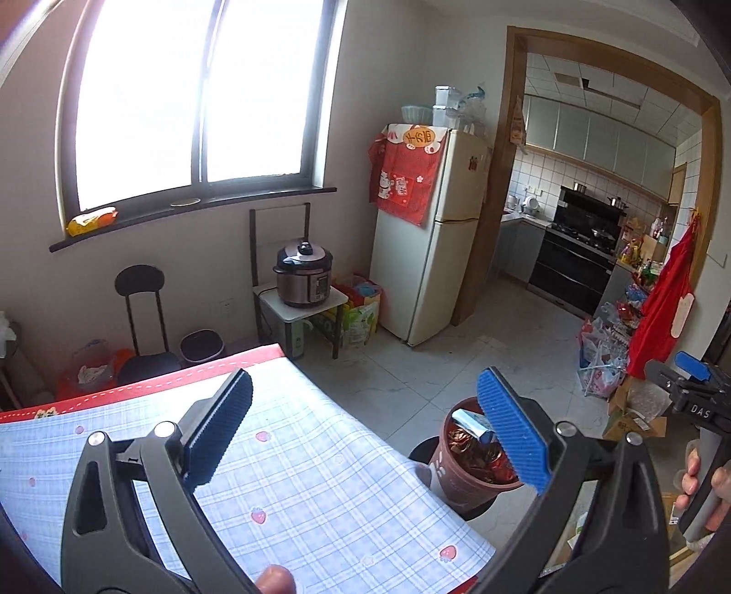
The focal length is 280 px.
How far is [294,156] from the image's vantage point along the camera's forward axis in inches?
59.21

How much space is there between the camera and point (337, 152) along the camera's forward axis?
1490 mm

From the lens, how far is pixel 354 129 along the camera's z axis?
147.9 cm

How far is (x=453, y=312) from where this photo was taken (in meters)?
2.107

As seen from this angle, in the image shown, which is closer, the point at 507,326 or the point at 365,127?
the point at 365,127

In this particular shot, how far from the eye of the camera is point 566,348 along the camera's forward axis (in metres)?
1.978

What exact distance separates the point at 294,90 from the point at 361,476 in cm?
175.2

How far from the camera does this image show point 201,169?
1.110 metres

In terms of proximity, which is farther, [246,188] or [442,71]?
[442,71]

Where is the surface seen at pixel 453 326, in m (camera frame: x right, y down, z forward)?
(0.688, 0.256, 2.129)

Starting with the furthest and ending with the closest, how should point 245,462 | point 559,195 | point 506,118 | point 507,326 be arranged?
1. point 559,195
2. point 507,326
3. point 506,118
4. point 245,462

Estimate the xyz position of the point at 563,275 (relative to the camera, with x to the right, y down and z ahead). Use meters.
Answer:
(2.179, -0.205, 2.559)

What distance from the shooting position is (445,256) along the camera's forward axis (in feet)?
5.251

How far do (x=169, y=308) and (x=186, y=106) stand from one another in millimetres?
1007

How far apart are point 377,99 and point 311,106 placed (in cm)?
42.2

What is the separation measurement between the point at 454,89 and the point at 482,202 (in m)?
0.761

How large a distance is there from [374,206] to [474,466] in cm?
169.8

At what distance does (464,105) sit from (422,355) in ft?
5.181

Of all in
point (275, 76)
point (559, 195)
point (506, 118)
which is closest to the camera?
point (275, 76)

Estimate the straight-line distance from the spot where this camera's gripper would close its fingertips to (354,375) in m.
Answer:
1.514

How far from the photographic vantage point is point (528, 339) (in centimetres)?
207.0

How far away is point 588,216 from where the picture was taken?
243.1 cm

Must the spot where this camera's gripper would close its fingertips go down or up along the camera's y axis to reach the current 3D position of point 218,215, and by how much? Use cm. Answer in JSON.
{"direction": "up", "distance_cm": 40.8}

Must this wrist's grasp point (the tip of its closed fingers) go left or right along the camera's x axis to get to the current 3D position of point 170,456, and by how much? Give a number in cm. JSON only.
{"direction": "left", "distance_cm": 5.5}

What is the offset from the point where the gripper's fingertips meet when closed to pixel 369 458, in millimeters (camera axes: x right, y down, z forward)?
(6, 237, 276)

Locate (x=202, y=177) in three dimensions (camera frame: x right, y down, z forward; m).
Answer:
(-0.809, -0.576, 1.129)

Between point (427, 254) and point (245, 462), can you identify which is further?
point (427, 254)
